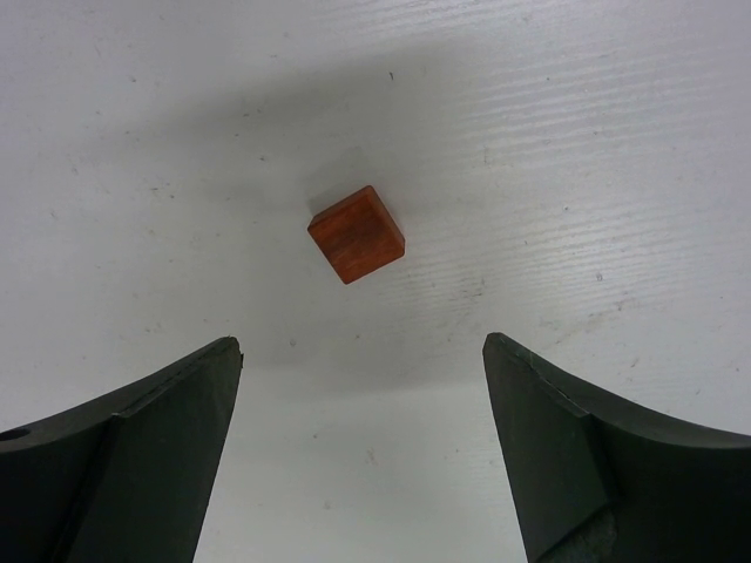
Are the gripper fingertips closer than 10 cm to the dark reddish-brown cube @ 356,233? Answer: yes
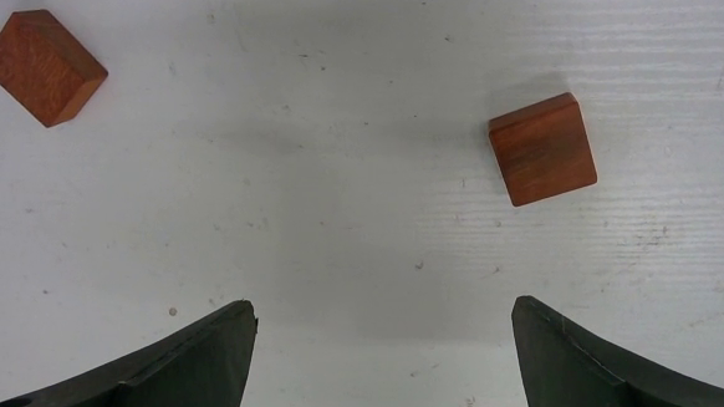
Are the gripper fingertips closer than 30 cm to the dark brown cube @ 51,74? Answer: yes
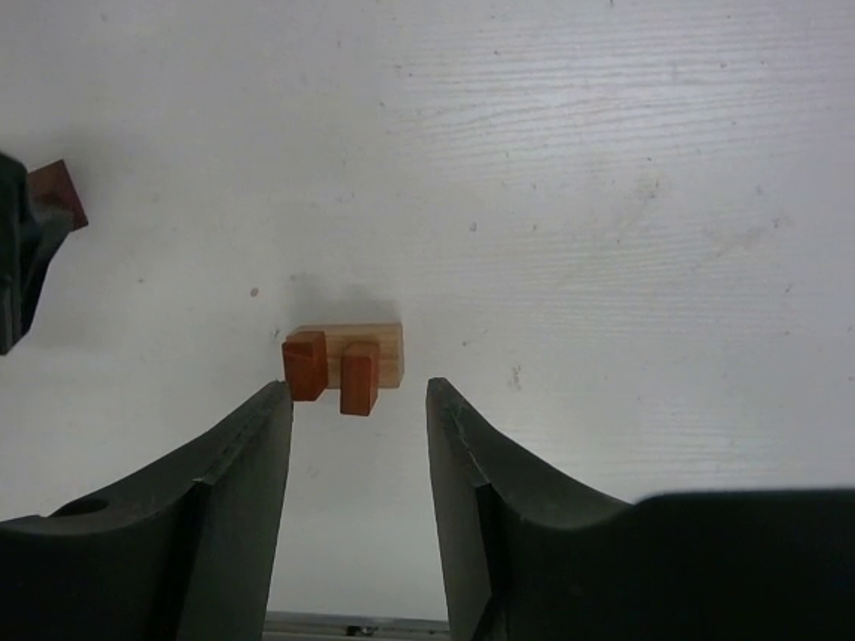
Are the gripper fingertips closer than 8 cm to the dark brown cube @ 304,349? Answer: no
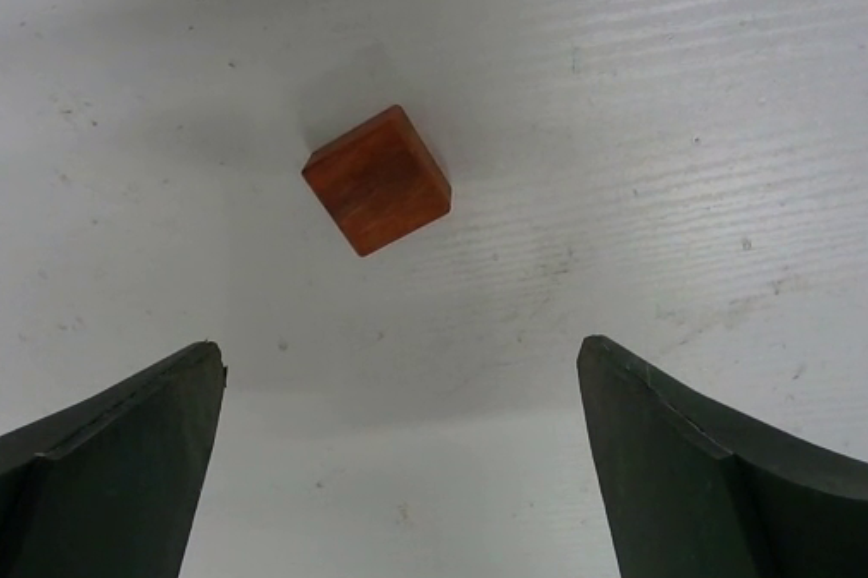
Are the gripper fingertips closer than 3 cm to the dark reddish-brown cube @ 376,179? Answer: no
